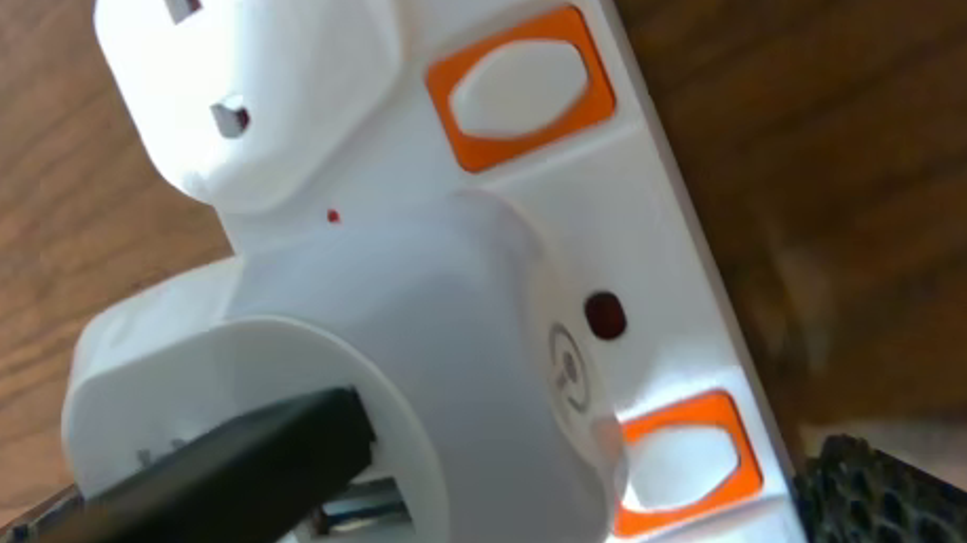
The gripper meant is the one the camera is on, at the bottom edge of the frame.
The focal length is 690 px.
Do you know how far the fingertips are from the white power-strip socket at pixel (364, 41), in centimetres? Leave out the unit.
6.6
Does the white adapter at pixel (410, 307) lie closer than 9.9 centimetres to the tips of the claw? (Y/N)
Y
